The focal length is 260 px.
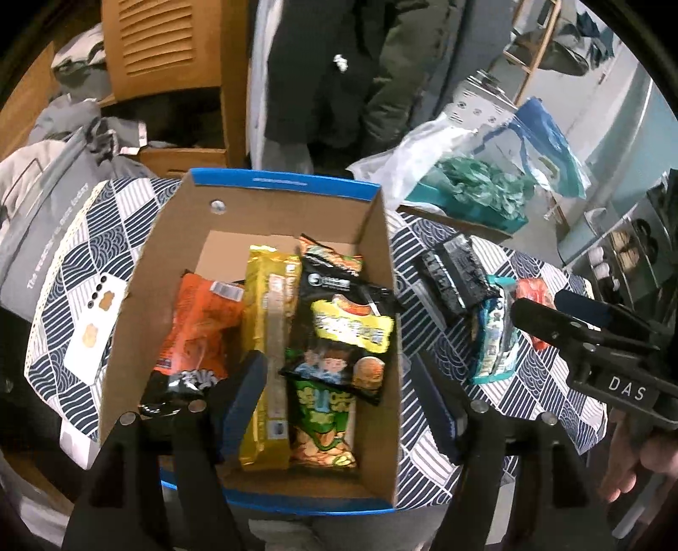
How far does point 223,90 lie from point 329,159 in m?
0.35

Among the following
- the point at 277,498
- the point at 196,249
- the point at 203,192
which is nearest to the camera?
the point at 277,498

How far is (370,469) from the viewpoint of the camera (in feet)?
0.61

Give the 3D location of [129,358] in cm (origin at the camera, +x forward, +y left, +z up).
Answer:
(16.2, 17.6, -6.1)

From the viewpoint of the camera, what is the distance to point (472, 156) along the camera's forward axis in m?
0.52

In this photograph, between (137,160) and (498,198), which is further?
(137,160)

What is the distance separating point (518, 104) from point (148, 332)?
93.9 centimetres

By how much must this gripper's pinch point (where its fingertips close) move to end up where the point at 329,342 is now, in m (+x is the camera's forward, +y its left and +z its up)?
(0.060, 0.005, -0.007)

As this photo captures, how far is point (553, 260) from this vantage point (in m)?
1.03

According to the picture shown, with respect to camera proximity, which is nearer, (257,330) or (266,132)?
(257,330)

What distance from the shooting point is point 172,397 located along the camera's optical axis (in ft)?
0.54

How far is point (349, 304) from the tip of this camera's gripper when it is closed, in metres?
0.07

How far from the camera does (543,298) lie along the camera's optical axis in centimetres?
35.3

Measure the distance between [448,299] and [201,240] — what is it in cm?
33.0

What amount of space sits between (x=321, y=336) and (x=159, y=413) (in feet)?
0.51

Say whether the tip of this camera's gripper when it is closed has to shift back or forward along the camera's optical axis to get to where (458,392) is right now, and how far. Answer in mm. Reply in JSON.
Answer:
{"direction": "back", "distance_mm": 50}

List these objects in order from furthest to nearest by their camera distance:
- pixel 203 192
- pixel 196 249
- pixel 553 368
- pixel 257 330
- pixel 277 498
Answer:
pixel 553 368, pixel 196 249, pixel 203 192, pixel 257 330, pixel 277 498

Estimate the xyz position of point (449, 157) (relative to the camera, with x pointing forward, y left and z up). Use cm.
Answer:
(45.2, -23.1, 26.5)

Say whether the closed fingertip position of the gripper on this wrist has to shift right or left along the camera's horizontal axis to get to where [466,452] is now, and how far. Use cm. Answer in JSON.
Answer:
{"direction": "right", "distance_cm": 3.9}

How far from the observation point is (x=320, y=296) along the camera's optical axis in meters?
0.20

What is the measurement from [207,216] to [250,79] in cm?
40.9

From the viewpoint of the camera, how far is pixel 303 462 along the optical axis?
19.7cm

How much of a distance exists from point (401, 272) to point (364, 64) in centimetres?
40.5

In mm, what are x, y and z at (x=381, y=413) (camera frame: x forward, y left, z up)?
(188, -35, -102)

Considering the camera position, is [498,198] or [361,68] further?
[498,198]

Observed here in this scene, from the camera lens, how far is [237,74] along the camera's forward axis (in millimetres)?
446

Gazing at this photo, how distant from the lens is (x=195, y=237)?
29.1cm
